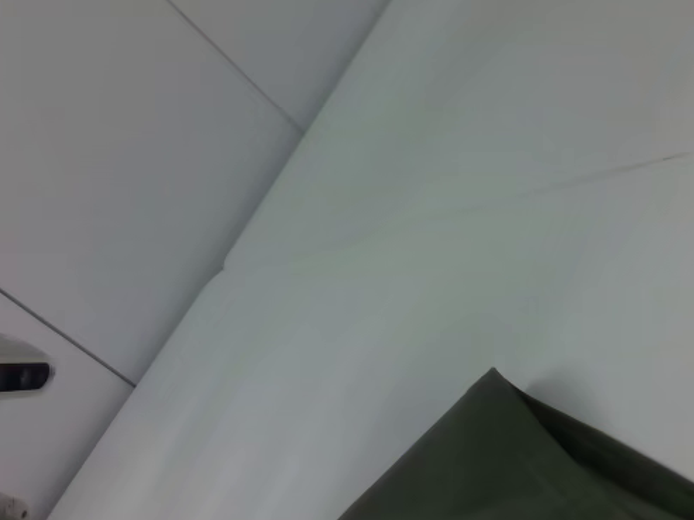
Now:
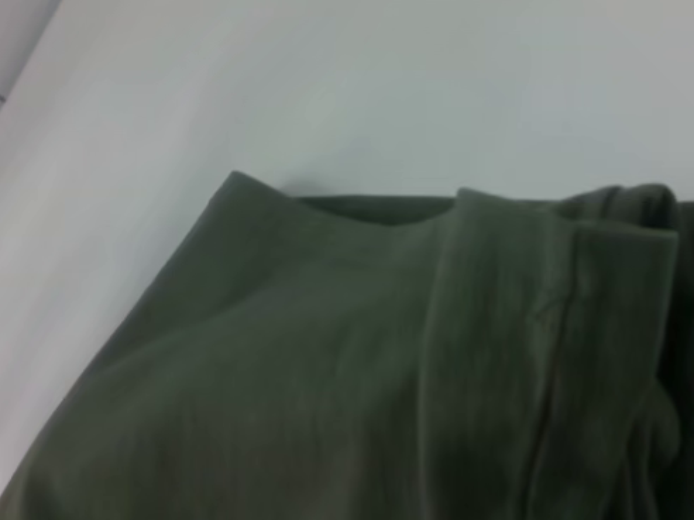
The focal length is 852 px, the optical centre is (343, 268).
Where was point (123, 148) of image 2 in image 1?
[237, 445]
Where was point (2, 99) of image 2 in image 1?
[133, 385]
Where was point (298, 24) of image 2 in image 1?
[387, 362]
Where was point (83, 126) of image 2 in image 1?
[204, 420]
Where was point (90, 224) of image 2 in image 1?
[205, 511]
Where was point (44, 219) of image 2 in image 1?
[164, 500]
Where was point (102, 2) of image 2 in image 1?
[226, 314]
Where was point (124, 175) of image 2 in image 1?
[237, 469]
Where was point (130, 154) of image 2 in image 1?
[243, 451]
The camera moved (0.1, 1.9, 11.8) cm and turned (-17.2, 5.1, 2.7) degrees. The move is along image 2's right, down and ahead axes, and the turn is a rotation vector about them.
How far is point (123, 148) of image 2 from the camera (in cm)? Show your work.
In image 1: (237, 445)
Lens distortion: small
Corrected for the turn = (237, 445) rotated by (17.2, -5.1, -2.7) degrees = (163, 194)
Disparity in y = 194 − 148 = 46 px
Pixels from centre = 194 − 268 = -74 px
Depth = (focal length × move down − pixels from centre × move ahead) ÷ disparity = (852 × 1.9 − (-74) × 11.8) ÷ 46 = (1618.8 − (-873.2)) ÷ 46 = 2492 ÷ 46 = 54.2 cm
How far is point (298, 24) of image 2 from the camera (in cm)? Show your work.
In image 1: (387, 362)
Lens distortion: small
Corrected for the turn = (387, 362) rotated by (17.2, -5.1, -2.7) degrees = (309, 103)
Disparity in y = 103 − 24 = 79 px
Pixels from centre = 103 − 268 = -165 px
Depth = (focal length × move down − pixels from centre × move ahead) ÷ disparity = (852 × 1.9 − (-165) × 11.8) ÷ 79 = (1618.8 − (-1947)) ÷ 79 = 3565.8 ÷ 79 = 45.1 cm
